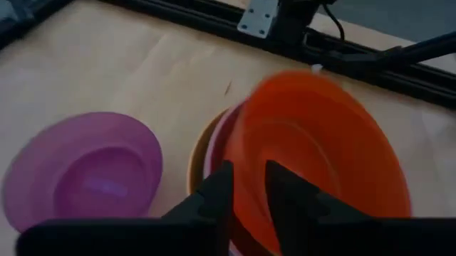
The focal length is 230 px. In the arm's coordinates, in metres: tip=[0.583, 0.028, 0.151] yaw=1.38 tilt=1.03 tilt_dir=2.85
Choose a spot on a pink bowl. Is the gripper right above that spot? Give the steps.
Pink bowl: at (84, 173)
Spot straight below the gripper: (217, 241)
Gap right in the image ~ -0.141 m
Gap up in the image ~ 0.058 m
Image right, in the arm's axes = (cos(yaw), sin(yaw)) = (cos(1.38), sin(1.38)) = (0.190, 0.982)
Image up, in the arm's axes = (-sin(yaw), cos(yaw)) = (-0.982, 0.190)
Move = gap right * image right + gap up * image up = -0.141 * (0.190, 0.982) + 0.058 * (-0.982, 0.190) = (-0.084, -0.127) m
New position = tip + move = (0.583, 0.028) + (-0.084, -0.127) = (0.499, -0.099) m
Length of the move = sqrt((-0.084)**2 + (-0.127)**2) = 0.152 m
Lined up (within 0.02 m)? 0.152 >= 0.02, so no
